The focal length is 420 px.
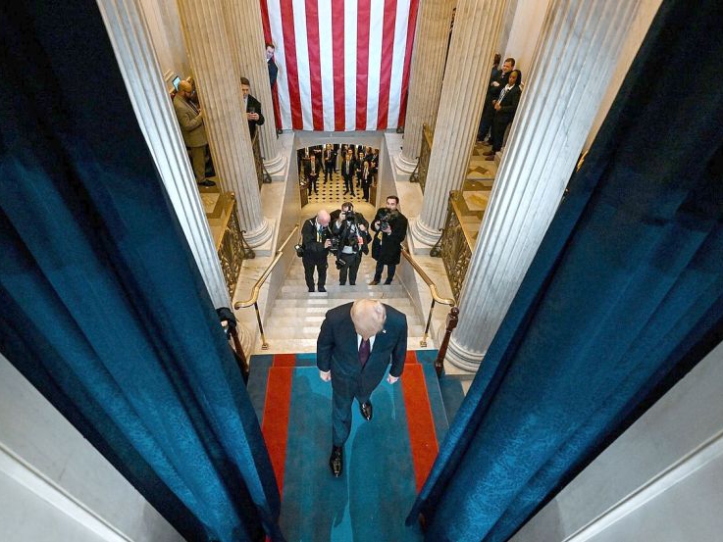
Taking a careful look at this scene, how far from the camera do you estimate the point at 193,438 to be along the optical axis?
5.26 feet

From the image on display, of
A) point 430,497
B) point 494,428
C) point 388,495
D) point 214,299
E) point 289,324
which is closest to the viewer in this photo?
point 494,428

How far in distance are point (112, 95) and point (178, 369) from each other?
2.96 feet

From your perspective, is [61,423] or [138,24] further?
[138,24]

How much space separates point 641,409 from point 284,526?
248cm

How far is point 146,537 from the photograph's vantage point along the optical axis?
5.78 ft

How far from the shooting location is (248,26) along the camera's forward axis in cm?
593

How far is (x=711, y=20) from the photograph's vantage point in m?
0.87

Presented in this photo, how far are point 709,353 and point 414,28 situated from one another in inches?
287

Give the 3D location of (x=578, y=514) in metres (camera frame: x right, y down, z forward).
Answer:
(0.81, 0.91, 1.60)

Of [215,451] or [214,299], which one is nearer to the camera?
[215,451]

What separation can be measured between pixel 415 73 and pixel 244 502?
692 cm

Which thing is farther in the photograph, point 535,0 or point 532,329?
point 535,0

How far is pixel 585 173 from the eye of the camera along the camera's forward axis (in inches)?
44.3

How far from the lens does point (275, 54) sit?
23.1ft

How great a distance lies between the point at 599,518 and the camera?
1.48 metres

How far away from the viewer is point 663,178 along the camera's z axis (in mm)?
965

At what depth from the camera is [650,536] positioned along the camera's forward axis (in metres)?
1.26

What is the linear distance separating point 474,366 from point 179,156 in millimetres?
3264

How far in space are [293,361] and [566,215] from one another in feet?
11.1

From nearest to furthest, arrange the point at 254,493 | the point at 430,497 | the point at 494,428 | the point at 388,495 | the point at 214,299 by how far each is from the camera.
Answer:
the point at 494,428
the point at 254,493
the point at 430,497
the point at 388,495
the point at 214,299

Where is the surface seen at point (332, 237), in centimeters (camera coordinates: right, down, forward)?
(-41, -45, 566)

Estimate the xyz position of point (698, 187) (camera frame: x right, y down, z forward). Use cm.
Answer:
(75, -19, 96)
